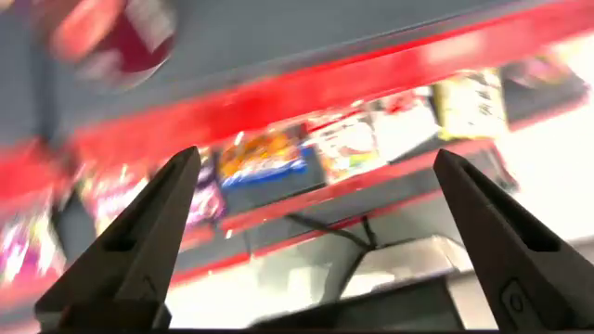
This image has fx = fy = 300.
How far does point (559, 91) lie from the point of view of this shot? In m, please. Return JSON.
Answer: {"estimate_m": 0.669}
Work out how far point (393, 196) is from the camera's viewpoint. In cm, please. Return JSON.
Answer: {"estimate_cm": 101.0}
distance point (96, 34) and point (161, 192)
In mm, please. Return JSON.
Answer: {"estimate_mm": 114}
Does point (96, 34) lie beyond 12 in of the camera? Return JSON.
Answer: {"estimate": false}
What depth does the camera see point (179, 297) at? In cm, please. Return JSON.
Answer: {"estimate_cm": 99.9}
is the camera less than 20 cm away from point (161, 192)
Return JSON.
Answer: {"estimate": true}
